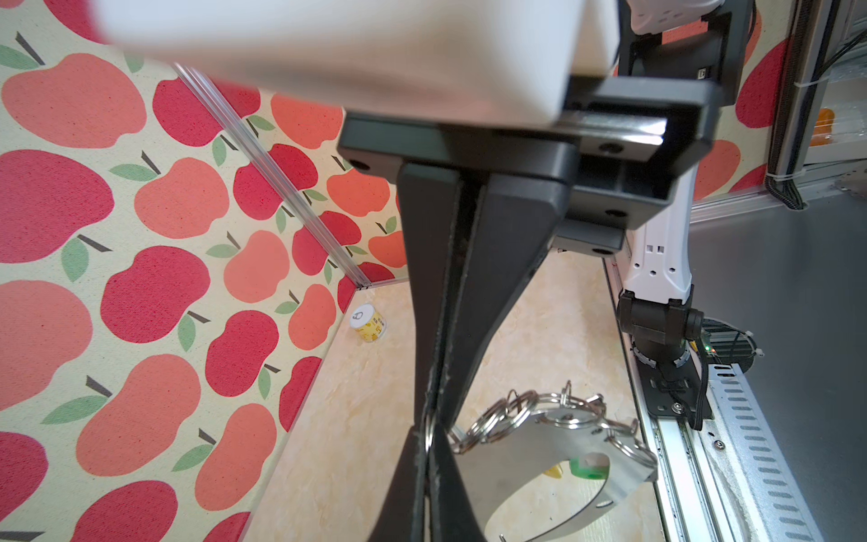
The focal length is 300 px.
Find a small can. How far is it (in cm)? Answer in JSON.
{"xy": [365, 320], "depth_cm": 77.2}
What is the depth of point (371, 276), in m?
1.048
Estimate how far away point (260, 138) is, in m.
0.774
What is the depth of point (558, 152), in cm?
7.7
